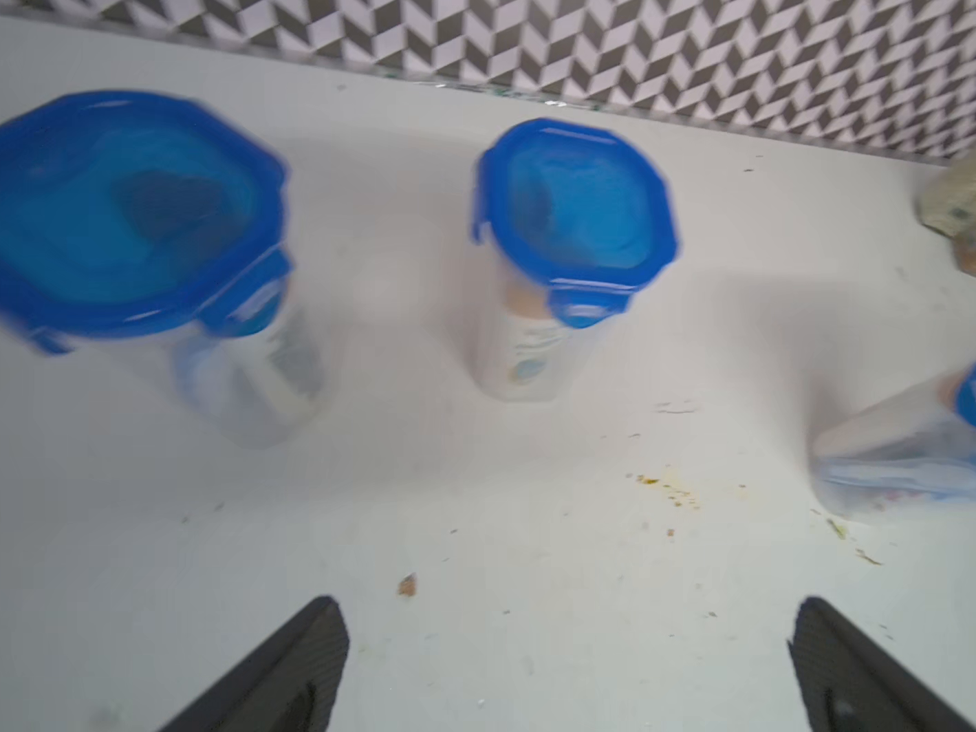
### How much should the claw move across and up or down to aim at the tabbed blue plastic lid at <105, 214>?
Left: 140 millimetres and up: 58 millimetres.

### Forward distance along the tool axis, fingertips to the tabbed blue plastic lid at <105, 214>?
86 millimetres.

